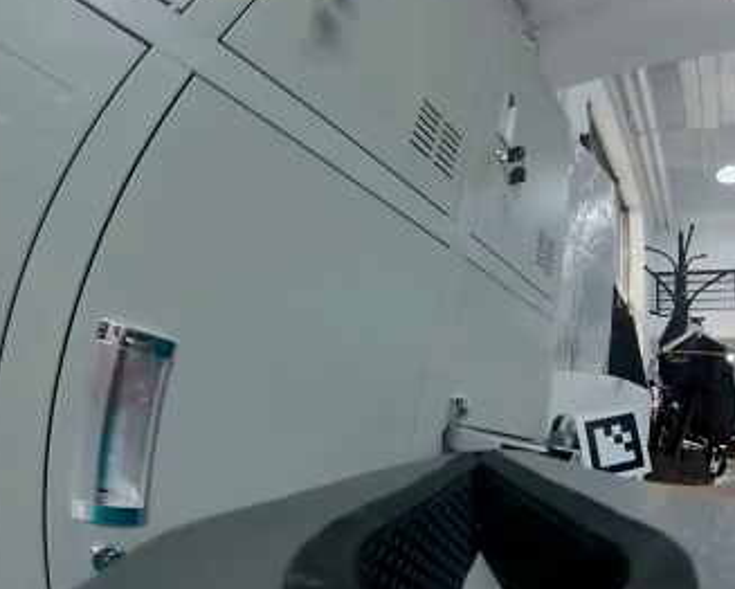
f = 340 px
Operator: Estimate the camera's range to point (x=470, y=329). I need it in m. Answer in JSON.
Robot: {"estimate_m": 0.362}
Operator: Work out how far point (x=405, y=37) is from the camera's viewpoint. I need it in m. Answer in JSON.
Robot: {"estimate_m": 0.301}
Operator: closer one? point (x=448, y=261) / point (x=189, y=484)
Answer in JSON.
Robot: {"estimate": "point (x=189, y=484)"}
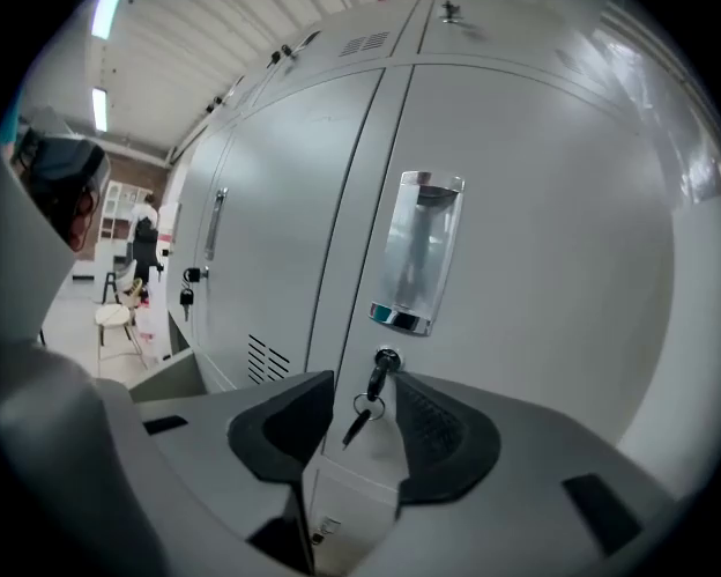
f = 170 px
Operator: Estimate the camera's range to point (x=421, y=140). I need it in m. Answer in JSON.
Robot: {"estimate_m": 0.103}
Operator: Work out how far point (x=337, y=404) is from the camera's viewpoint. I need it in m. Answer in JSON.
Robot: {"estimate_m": 0.134}
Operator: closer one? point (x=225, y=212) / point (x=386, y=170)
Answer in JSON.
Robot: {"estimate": "point (x=386, y=170)"}
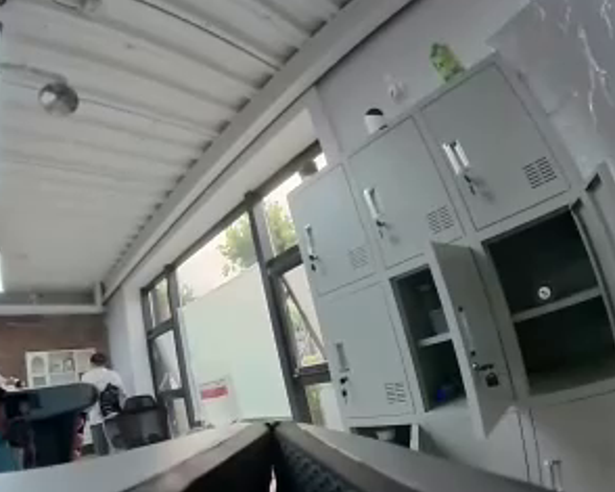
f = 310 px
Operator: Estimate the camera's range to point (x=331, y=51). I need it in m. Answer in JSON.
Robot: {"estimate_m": 1.663}
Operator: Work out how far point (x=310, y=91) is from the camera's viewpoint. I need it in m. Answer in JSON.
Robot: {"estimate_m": 1.879}
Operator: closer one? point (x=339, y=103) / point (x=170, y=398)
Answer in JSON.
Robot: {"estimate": "point (x=339, y=103)"}
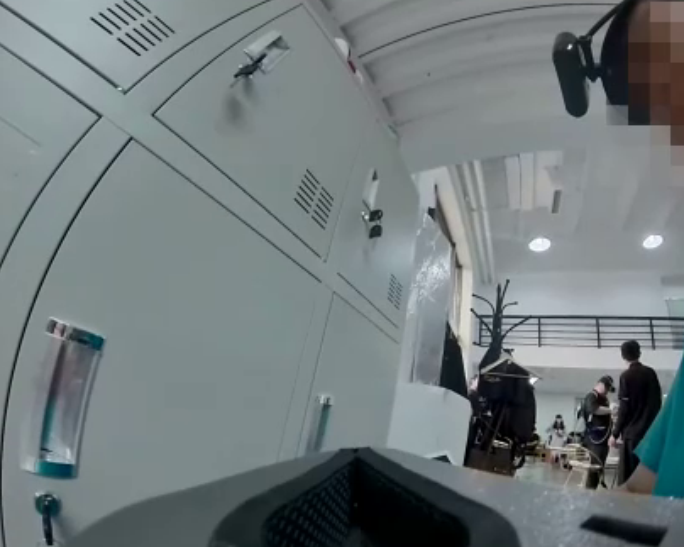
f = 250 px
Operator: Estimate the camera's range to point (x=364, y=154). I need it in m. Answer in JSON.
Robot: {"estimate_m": 0.500}
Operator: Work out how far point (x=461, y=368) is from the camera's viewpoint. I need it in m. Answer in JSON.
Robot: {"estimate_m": 1.277}
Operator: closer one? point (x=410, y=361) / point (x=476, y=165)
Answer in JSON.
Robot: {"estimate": "point (x=410, y=361)"}
